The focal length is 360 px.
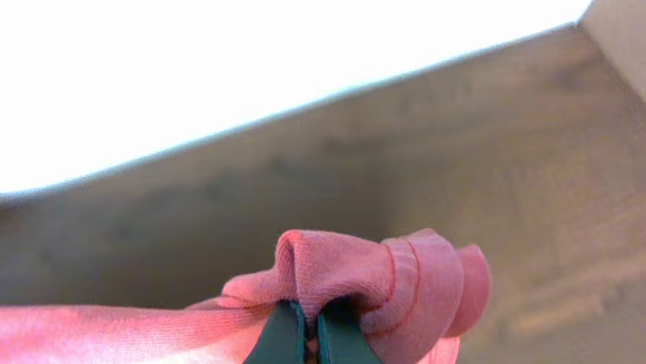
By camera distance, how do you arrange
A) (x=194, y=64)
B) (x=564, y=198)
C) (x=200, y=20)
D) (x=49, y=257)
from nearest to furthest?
1. (x=200, y=20)
2. (x=194, y=64)
3. (x=564, y=198)
4. (x=49, y=257)

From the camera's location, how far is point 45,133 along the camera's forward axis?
392 mm

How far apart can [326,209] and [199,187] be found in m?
0.180

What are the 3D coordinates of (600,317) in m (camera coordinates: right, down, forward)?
(0.277, 0.135, 0.369)

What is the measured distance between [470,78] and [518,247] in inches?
9.27

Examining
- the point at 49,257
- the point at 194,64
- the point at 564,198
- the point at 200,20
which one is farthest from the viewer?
the point at 49,257

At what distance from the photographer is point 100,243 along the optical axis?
18.74 inches

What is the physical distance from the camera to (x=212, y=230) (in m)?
0.462

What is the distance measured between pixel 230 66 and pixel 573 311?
1.432 feet

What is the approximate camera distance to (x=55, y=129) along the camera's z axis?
15.39 inches

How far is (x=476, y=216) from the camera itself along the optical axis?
42.5cm

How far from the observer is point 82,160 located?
450 millimetres

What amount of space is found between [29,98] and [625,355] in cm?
63.4

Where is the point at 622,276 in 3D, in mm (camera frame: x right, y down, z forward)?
(307, 97, 381)

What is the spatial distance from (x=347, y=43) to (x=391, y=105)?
12.6cm

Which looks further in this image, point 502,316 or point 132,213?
point 132,213

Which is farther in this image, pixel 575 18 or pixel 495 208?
pixel 575 18

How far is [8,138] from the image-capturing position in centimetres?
38.4

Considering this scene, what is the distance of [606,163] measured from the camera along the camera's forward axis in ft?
1.412

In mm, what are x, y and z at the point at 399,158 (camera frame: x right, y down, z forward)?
(98, -30, 467)

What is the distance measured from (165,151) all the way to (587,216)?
528mm

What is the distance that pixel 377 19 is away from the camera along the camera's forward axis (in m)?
0.388

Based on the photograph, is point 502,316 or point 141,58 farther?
point 502,316
